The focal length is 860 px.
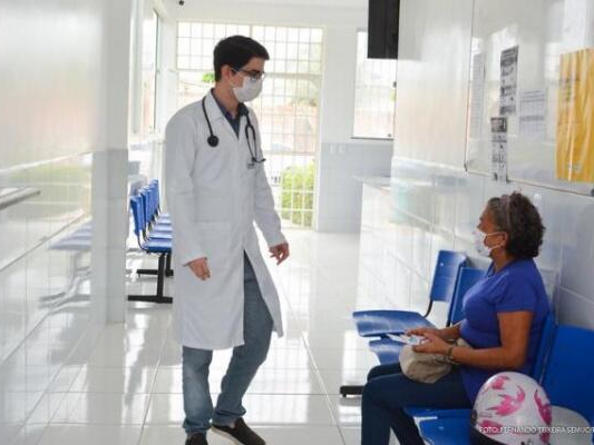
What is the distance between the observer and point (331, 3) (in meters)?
11.3

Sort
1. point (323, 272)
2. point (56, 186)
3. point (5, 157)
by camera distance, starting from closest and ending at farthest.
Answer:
point (5, 157) → point (56, 186) → point (323, 272)

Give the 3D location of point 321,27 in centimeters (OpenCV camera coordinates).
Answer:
(34, -268, 1183)

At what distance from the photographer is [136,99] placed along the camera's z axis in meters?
7.44

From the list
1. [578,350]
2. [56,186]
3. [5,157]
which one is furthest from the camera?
[56,186]

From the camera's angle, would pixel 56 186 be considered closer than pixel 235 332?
No

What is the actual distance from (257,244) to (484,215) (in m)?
1.01

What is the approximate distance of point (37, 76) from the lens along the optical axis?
3.48 m

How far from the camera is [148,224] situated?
292 inches

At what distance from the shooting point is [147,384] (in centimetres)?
436

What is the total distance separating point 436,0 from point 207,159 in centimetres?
182

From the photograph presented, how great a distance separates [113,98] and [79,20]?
118 centimetres

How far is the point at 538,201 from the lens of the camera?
290 cm

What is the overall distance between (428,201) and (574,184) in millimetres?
1897

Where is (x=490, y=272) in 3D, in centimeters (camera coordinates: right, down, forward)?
(65, 17, 291)

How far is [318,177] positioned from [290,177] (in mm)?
508

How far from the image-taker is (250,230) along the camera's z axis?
3.39 m

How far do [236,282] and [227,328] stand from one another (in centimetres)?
18

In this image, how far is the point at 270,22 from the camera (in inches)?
456

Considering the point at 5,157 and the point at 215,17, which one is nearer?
the point at 5,157

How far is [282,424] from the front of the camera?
3822 millimetres

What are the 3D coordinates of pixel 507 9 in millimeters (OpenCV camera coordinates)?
(791, -802, 3251)

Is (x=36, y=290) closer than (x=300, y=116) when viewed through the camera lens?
Yes
